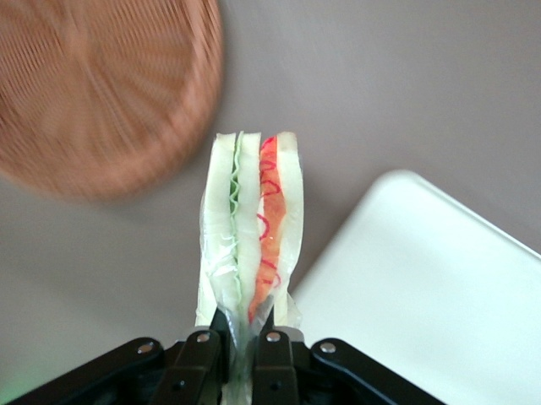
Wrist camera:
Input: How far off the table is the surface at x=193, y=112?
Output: 2.2 inches
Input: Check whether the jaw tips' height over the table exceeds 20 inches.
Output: no
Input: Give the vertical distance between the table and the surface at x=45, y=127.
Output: 0.6 inches
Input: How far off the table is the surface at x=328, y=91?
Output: 0.0 inches
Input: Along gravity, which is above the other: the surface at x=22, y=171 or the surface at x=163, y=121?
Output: the surface at x=22, y=171
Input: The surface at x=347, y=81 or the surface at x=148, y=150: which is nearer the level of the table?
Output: the surface at x=347, y=81
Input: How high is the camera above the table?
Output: 14.0 inches
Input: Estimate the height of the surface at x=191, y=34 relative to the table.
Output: 0.9 inches
